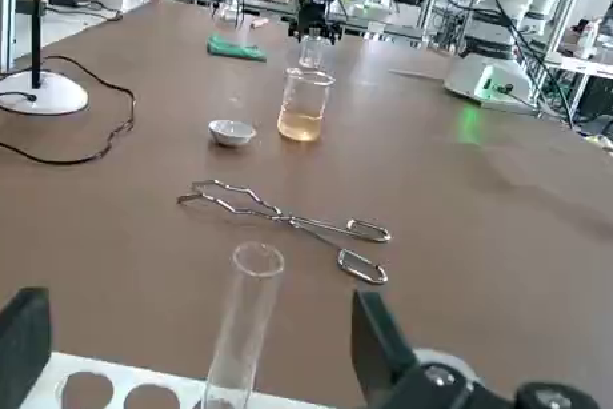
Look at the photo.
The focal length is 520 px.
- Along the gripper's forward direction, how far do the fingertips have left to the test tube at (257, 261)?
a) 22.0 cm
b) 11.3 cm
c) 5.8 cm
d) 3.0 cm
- d
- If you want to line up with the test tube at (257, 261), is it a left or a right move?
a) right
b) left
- a
